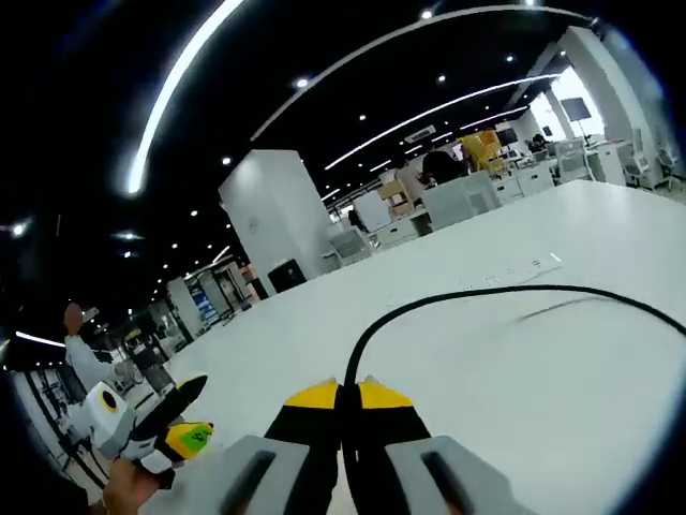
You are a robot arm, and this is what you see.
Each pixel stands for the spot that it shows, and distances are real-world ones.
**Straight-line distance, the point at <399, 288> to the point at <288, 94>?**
Approx. 313.5 cm.

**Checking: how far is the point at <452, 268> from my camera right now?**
Approx. 44.0 cm.

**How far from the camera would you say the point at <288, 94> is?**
Approx. 227.2 cm.

